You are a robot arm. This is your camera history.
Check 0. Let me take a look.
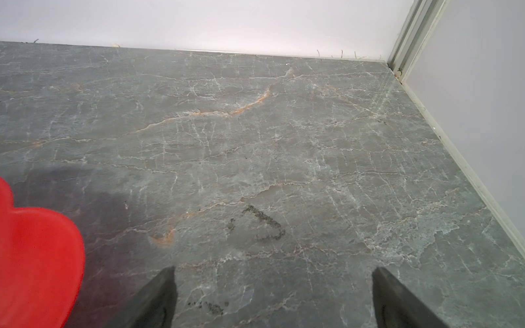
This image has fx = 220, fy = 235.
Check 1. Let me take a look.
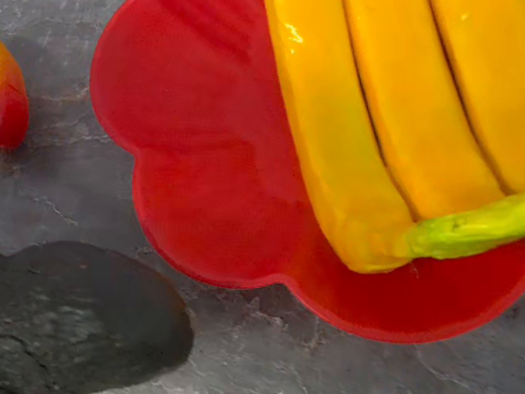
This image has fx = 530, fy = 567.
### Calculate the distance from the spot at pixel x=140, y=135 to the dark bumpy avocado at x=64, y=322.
114 mm.

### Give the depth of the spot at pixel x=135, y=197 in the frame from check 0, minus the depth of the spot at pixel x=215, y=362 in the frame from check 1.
-43 mm.

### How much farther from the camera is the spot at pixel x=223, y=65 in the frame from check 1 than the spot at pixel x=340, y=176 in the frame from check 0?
71 mm.

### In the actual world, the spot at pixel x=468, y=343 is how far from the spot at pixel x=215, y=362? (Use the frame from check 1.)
109 mm.

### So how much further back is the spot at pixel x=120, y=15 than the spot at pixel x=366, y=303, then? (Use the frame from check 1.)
62 mm.

